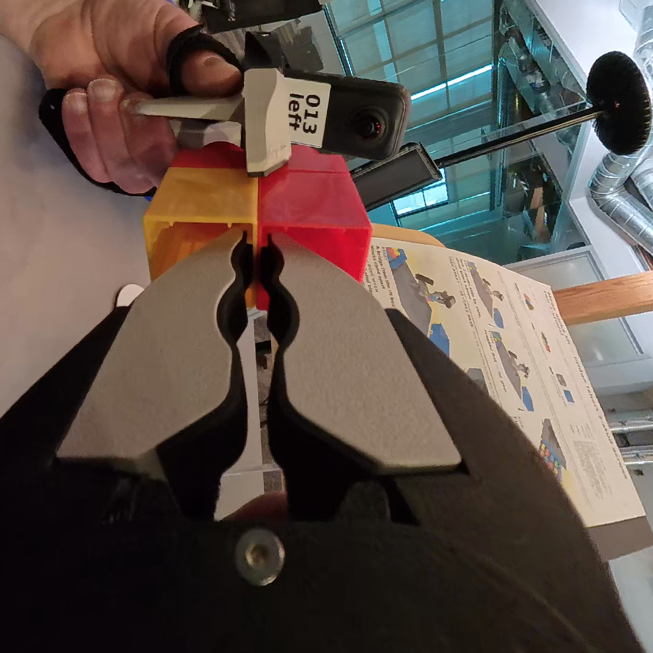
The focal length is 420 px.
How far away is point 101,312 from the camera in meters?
0.369

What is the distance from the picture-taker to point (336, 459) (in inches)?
2.85

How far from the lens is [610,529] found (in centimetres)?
48.9

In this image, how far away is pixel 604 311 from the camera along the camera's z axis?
2605 millimetres

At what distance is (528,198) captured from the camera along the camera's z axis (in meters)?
5.184

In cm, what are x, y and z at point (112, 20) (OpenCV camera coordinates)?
(-10.4, -15.0, 17.0)

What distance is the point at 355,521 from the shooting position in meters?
0.060

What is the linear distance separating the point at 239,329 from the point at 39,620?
69 mm

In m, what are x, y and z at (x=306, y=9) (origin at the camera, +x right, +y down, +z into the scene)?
(-0.058, -0.918, 1.087)

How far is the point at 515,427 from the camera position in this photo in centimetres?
8.0

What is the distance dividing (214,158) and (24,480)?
0.115m

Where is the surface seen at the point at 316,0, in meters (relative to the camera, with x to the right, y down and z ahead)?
(-0.030, -0.949, 1.094)

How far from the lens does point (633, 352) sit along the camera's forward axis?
12.256 feet

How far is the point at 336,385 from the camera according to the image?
81 mm
